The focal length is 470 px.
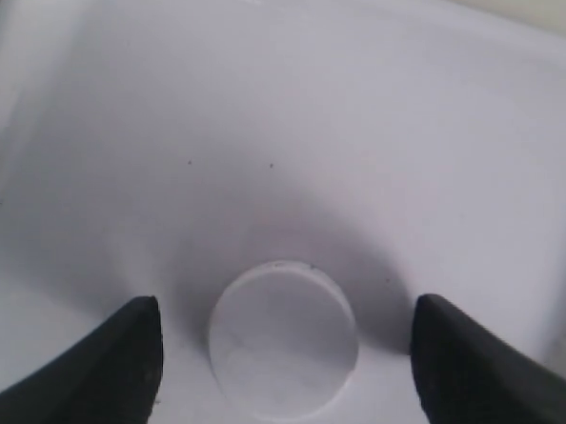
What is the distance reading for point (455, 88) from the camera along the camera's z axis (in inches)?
5.13

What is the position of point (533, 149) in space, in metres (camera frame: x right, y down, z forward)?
(0.068, -0.017, 0.128)

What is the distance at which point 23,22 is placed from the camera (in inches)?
5.44

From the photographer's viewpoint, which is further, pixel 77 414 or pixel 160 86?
pixel 160 86

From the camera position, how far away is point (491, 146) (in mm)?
129

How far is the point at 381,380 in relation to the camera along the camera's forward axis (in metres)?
0.130

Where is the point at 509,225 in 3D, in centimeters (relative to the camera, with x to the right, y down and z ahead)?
(6.1, 0.4, 12.8)

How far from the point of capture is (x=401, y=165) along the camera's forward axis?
5.17 inches

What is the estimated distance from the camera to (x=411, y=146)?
13.1 cm

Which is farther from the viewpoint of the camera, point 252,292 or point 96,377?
point 252,292

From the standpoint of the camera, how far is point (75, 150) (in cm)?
14.2

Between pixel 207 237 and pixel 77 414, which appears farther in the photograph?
pixel 207 237

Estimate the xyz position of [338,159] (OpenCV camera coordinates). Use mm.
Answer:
(16, -15, 133)

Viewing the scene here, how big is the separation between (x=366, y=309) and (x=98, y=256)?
79mm

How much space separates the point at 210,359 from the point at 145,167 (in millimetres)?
58

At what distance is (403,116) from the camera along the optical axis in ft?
0.432

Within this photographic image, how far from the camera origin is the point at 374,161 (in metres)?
0.132

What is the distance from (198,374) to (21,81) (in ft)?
0.333

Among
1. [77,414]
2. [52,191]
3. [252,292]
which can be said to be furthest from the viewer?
[52,191]

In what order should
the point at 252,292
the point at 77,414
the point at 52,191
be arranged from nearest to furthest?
the point at 77,414
the point at 252,292
the point at 52,191

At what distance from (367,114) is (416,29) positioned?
0.088 ft

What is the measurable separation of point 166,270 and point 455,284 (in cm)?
8.2

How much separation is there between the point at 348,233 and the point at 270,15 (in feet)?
0.222
